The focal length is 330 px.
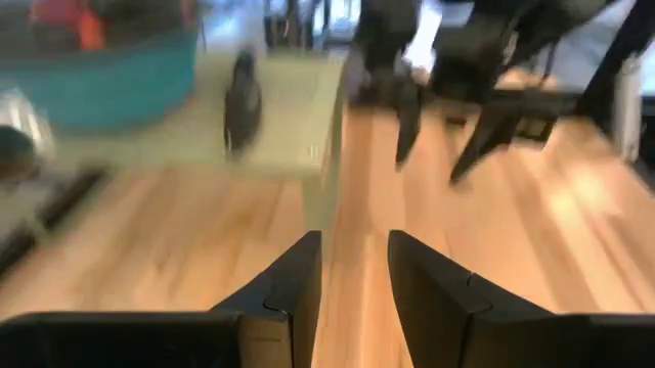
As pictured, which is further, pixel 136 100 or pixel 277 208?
pixel 277 208

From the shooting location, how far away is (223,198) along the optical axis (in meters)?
0.416

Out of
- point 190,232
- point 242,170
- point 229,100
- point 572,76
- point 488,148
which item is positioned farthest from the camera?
point 572,76

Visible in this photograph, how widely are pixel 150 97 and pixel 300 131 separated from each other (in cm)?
12.6

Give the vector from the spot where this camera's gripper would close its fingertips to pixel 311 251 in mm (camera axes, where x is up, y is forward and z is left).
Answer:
(2, -23, 15)

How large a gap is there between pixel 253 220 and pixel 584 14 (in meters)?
0.377

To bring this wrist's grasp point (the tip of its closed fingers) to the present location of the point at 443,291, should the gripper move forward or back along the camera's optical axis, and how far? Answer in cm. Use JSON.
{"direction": "back", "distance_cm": 4.3}

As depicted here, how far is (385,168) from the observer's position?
18.18 inches

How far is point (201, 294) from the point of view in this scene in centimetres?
31.8

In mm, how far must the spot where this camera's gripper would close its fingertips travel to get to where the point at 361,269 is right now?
240

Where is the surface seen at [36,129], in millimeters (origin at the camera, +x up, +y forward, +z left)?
(50, 282, 252)

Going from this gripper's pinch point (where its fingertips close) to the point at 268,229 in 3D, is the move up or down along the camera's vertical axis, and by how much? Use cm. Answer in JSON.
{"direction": "down", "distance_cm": 2.9}

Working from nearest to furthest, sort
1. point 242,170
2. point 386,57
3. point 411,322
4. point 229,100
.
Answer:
1. point 411,322
2. point 242,170
3. point 229,100
4. point 386,57

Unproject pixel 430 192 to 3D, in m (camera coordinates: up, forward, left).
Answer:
(-0.007, 0.424, -0.129)

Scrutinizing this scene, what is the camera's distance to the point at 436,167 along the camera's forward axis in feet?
1.520

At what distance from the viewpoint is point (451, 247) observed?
14.16 inches

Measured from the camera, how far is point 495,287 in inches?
2.67

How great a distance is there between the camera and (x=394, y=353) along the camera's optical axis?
0.278 meters

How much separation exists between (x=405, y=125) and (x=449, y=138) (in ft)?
0.663

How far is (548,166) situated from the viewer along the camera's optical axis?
1.525 feet

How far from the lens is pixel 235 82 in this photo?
328 mm

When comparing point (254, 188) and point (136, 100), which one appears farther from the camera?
point (254, 188)

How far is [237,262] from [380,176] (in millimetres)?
214

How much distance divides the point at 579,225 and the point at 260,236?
36.9 cm

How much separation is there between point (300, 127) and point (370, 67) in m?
0.332

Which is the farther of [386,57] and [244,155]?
[386,57]

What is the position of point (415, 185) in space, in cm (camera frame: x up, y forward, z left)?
(0.3, 43.4, -11.2)
